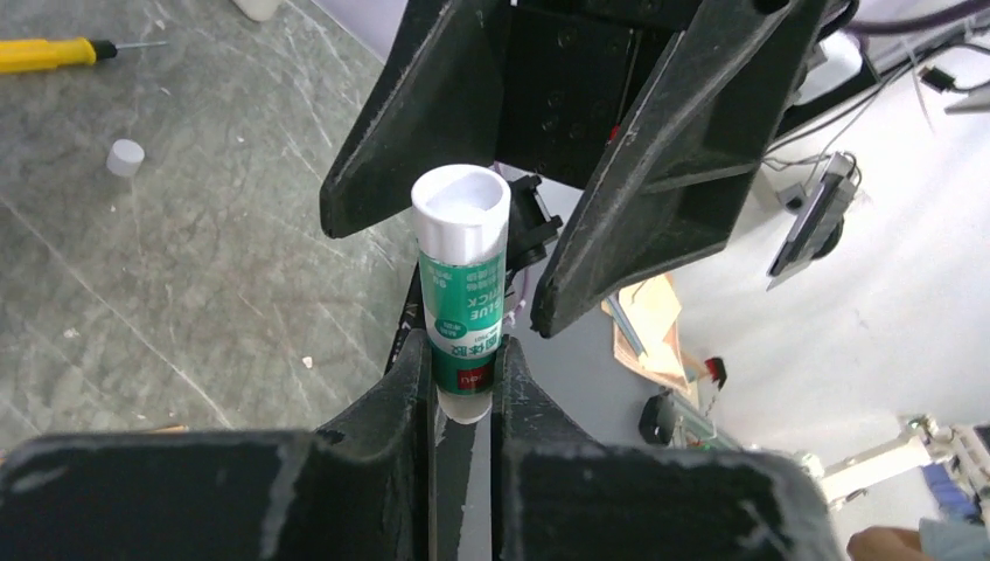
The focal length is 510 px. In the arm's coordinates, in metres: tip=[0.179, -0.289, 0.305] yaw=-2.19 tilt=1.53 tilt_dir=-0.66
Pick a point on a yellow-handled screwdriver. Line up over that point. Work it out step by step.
Yellow-handled screwdriver: pixel (29, 55)
Going straight down, the gripper lands at: (473, 342)
Offset right in the image ≈ -0.196 m
Offset up in the image ≈ 0.262 m
Image right, in the arm's axes = (cos(yaw), sin(yaw)) = (cos(-2.19), sin(-2.19)) = (-0.580, -0.814)
Image up, in the arm's axes = (-sin(yaw), cos(yaw)) = (0.814, -0.580)
Move = offset right · image right + offset up · image up = -0.196 · (-0.580, -0.814) + 0.262 · (0.814, -0.580) = (0.327, 0.008) m
Target = tip + move = (0.179, -0.289) + (0.327, 0.008) = (0.506, -0.281) m
Length of the move = √(0.327² + 0.008²) = 0.327 m
Already lined up (within 0.02 m)? 0.327 ≥ 0.02, so no
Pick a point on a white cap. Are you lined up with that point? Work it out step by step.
White cap: pixel (125, 158)
Going straight down, the gripper lands at: (473, 342)
Offset right in the image ≈ -0.120 m
Offset up in the image ≈ 0.214 m
Image right, in the arm's axes = (cos(yaw), sin(yaw)) = (cos(-2.19), sin(-2.19)) = (-0.580, -0.814)
Image up, in the arm's axes = (-sin(yaw), cos(yaw)) = (0.814, -0.580)
Move = offset right · image right + offset up · image up = -0.120 · (-0.580, -0.814) + 0.214 · (0.814, -0.580) = (0.244, -0.026) m
Target = tip + move = (0.179, -0.289) + (0.244, -0.026) = (0.423, -0.315) m
Length of the move = √(0.244² + (-0.026)²) = 0.245 m
Lined up (within 0.02 m)? 0.245 ≥ 0.02, so no
